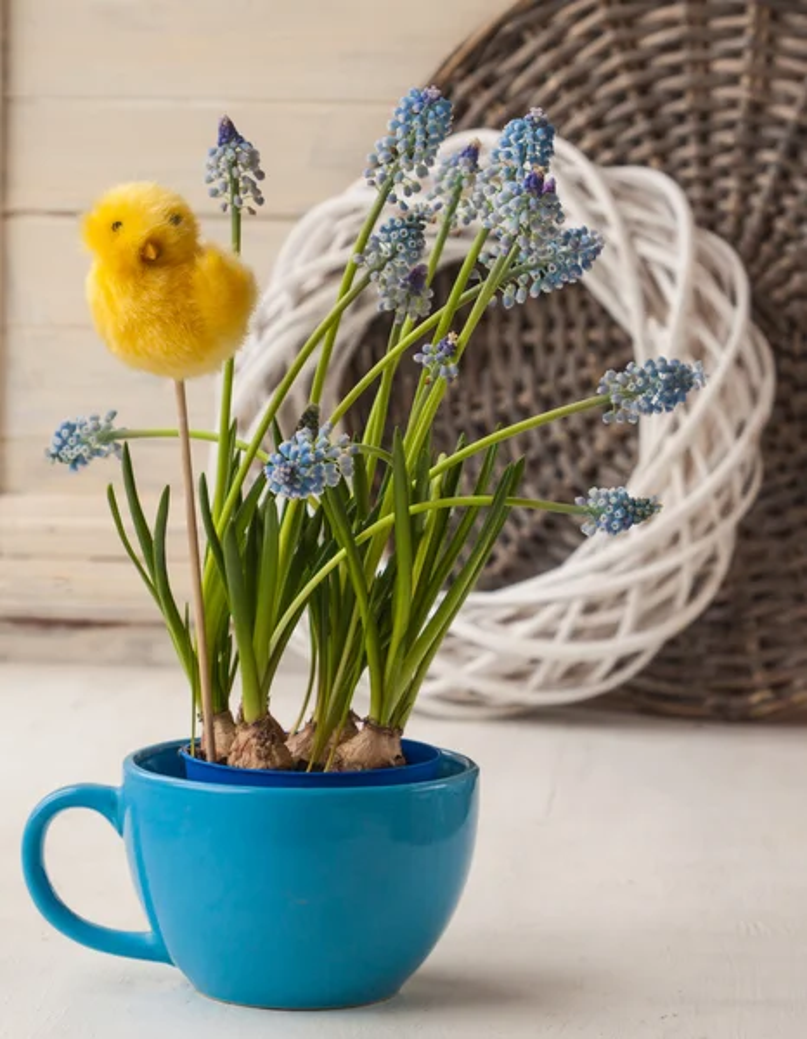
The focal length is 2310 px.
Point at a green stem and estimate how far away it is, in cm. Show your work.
Position in the image: (227, 374)
Opposite edges: (217, 516), (234, 177)
Size in the image = sqrt((234 - 217)**2 + (516 - 177)**2) = 339 px
Real size ~ 10.6 cm
Distance from the camera = focal length * real size / size in the image = 2310 * 10.6 / 339 = 72.2 cm
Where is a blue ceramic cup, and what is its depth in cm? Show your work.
Position in the image: (276, 877)
Opposite edges: (23, 866), (463, 884)
Size in the image = sqrt((463 - 23)**2 + (884 - 866)**2) = 440 px
Real size ~ 13.2 cm
Distance from the camera = focal length * real size / size in the image = 2310 * 13.2 / 440 = 69.3 cm
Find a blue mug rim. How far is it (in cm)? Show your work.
Position in the image: (286, 790)
Opposite edges: (123, 773), (477, 773)
Size in the image = 477 - 123 = 354 px
Real size ~ 11.0 cm
Distance from the camera = focal length * real size / size in the image = 2310 * 11.0 / 354 = 71.8 cm
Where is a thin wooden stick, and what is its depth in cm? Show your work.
Position in the image: (194, 574)
Opposite edges: (180, 380), (212, 761)
Size in the image = sqrt((212 - 180)**2 + (761 - 380)**2) = 382 px
Real size ~ 11.7 cm
Distance from the camera = focal length * real size / size in the image = 2310 * 11.7 / 382 = 70.8 cm
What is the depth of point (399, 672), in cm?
72.8
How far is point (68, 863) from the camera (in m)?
0.913
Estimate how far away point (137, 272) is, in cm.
66.0
